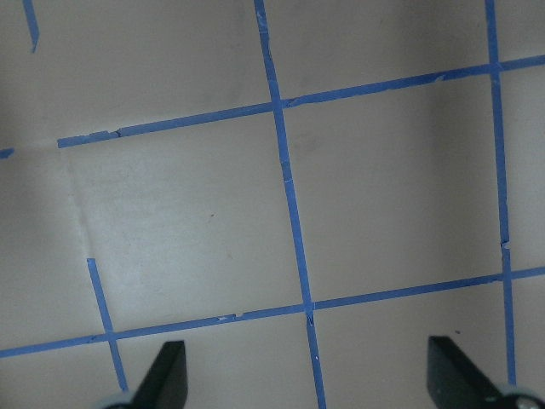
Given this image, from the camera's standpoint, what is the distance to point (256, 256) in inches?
18.46

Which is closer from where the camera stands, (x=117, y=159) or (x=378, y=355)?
(x=117, y=159)

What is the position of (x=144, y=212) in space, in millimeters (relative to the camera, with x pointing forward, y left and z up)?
(460, 151, -9)

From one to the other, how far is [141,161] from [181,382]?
0.349 meters

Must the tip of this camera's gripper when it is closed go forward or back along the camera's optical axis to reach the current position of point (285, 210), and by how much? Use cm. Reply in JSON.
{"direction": "forward", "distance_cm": 29.8}

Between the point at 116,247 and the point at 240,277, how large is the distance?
5.94 inches

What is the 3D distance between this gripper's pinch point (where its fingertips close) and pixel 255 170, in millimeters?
307

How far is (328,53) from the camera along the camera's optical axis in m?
0.424

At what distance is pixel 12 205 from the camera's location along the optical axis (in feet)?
1.508

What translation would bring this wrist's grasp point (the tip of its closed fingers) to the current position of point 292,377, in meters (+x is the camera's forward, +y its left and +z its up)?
(0.339, -0.011, -0.160)

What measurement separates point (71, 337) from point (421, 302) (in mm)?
432

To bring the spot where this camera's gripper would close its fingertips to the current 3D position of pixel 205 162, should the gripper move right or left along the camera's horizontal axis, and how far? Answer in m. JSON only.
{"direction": "left", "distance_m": 0.089}

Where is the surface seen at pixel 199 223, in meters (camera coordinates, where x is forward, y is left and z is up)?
(0.462, 0.087, -0.022)

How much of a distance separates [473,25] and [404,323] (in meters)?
0.345

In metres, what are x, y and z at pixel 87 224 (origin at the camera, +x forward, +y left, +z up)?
(0.463, 0.219, -0.023)

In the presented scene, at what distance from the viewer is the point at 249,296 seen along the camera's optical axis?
479mm

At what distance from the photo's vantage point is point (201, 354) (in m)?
0.494

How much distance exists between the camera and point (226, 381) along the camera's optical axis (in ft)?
1.643

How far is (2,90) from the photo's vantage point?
43.5cm

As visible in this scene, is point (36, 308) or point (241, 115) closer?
point (241, 115)

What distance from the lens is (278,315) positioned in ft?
1.585

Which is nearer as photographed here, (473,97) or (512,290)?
(473,97)

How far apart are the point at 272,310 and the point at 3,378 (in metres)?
0.359

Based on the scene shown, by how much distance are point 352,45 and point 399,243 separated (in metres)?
0.228

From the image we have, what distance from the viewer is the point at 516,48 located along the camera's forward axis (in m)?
0.421
